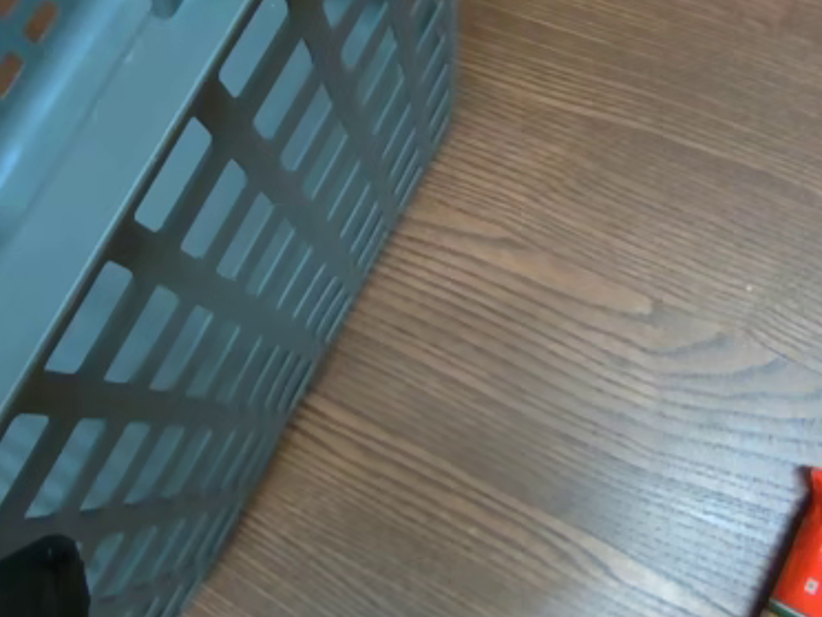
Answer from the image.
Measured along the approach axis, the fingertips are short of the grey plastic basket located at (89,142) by 6 cm.
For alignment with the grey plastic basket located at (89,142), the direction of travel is left.
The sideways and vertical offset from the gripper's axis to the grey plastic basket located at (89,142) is 7 cm to the left and 4 cm up.
